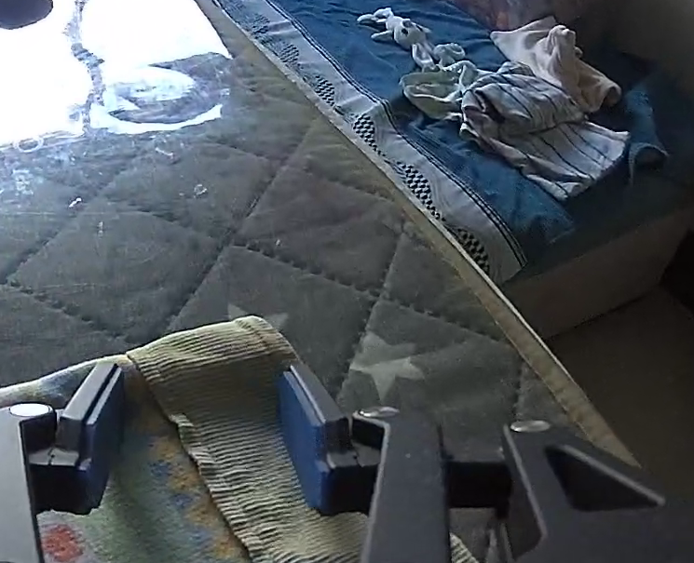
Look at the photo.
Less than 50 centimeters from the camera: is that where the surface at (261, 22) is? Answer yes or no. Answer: no
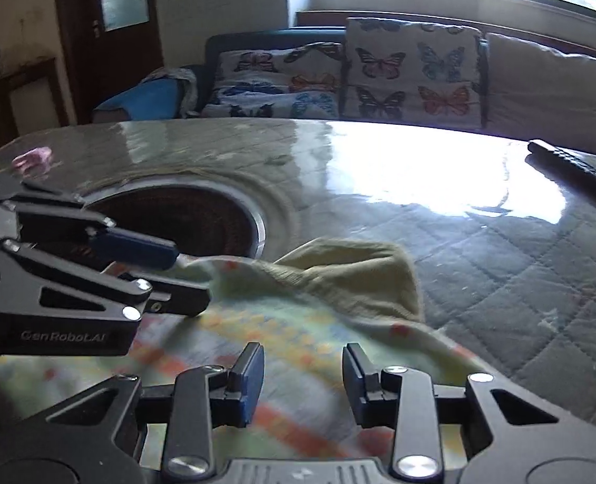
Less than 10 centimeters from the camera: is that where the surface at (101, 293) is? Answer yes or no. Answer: no
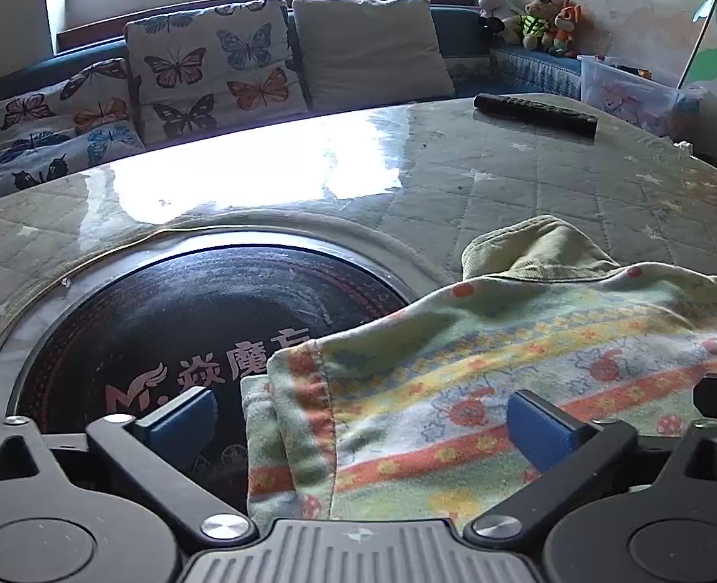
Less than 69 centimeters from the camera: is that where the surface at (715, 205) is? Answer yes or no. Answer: yes
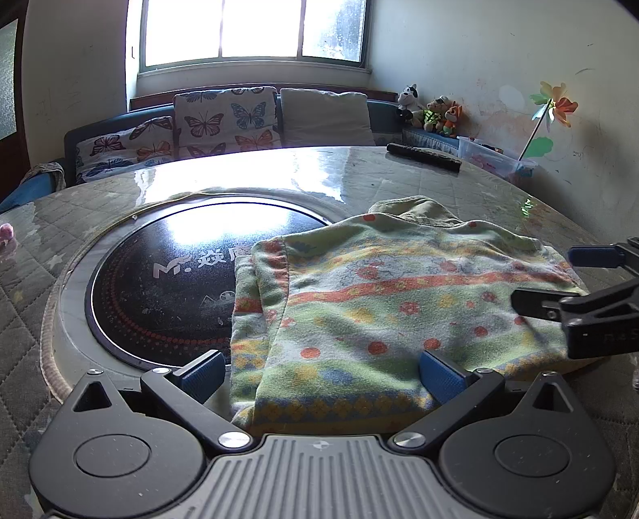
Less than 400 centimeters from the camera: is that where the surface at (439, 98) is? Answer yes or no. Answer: yes
